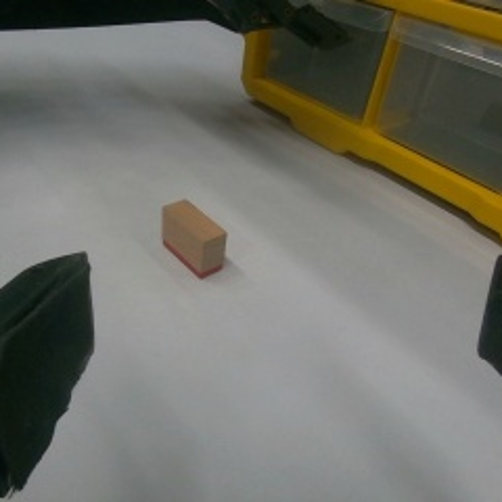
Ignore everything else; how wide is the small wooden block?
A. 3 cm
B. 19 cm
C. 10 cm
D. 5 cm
A
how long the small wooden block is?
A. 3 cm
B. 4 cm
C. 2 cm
B
